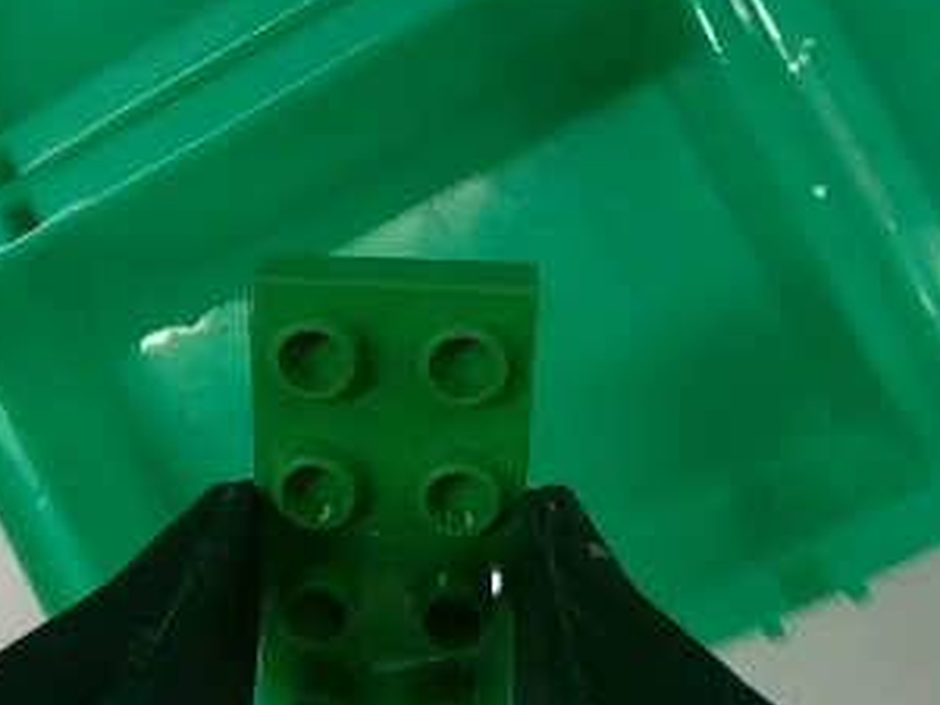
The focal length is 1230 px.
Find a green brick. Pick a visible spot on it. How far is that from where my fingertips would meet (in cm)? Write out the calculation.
Where the fingertips would meet: pixel (371, 519), depth ≈ 14.9 cm
Green brick: pixel (390, 368), depth ≈ 13.2 cm
Forward = object depth − fingertip depth = 13.2 − 14.9 = -1.7 cm
Right of the fingertips ≈ 0.3 cm
Down from the fingertips ≈ -1.8 cm
Straight-line distance = √(forward² + right² + down²) = √((-1.7)² + 0.3² + (-1.8)²) = 2.5 cm
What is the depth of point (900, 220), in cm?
17.8
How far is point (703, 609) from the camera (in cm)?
19.1
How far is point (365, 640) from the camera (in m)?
0.14
